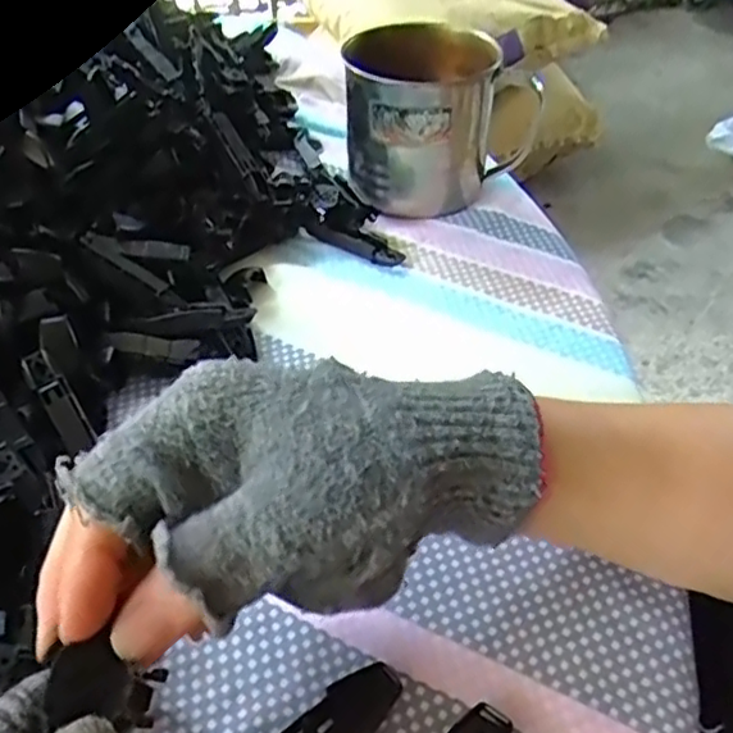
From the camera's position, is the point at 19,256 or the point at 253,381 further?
the point at 19,256

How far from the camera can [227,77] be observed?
1.549 ft

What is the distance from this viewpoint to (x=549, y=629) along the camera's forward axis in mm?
275

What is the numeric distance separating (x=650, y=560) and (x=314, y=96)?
0.46 m

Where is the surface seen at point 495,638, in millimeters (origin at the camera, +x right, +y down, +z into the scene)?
(47, 99, 274)

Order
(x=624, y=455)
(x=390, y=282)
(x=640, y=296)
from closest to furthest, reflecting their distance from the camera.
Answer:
(x=624, y=455), (x=390, y=282), (x=640, y=296)

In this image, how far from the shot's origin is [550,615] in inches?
11.00

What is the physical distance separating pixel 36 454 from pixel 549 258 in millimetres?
292

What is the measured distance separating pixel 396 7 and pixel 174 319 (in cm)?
156.6

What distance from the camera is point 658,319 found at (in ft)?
5.32

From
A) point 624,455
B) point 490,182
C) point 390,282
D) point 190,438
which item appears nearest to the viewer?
point 190,438

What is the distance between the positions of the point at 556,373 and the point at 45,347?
0.25m

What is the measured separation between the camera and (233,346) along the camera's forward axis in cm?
38.1

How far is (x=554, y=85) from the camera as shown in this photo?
1.81m

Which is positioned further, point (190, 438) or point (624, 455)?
point (624, 455)

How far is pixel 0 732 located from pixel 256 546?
0.238ft

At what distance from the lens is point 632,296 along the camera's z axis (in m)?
1.72

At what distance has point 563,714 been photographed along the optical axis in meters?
0.26

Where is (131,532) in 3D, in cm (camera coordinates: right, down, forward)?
(-6.1, 4.3, 19.4)

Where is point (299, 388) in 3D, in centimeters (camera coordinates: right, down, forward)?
(-1.9, 0.6, 20.9)

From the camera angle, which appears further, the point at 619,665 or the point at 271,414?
the point at 619,665

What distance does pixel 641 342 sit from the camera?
1.59 m

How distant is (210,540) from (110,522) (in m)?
0.03
